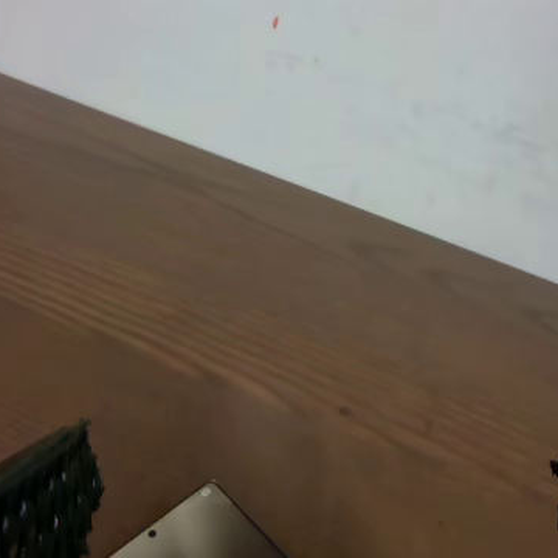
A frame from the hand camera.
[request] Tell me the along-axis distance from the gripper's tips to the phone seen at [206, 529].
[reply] 9.3 cm
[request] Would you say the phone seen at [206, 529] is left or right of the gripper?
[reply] Left
